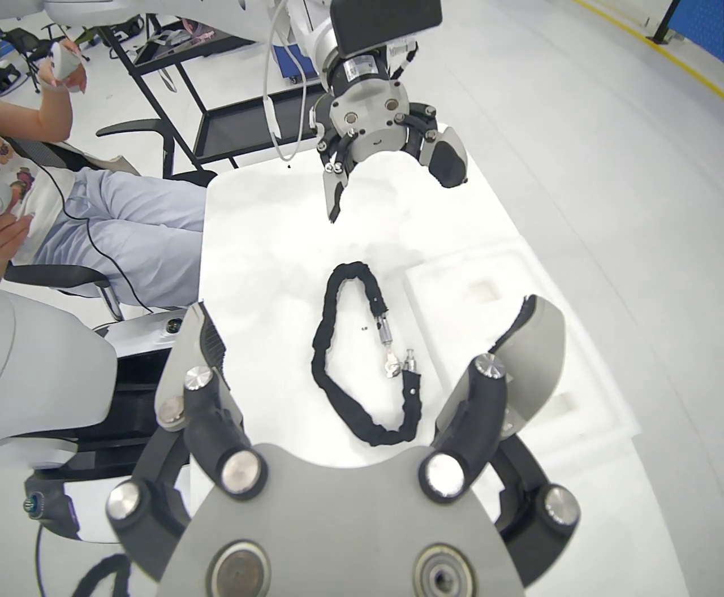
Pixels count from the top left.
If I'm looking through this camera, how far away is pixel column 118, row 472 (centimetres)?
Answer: About 61.5 cm.
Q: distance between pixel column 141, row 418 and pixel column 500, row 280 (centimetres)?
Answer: About 92.4 cm.
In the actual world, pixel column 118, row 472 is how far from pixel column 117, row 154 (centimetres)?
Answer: About 212.6 cm.
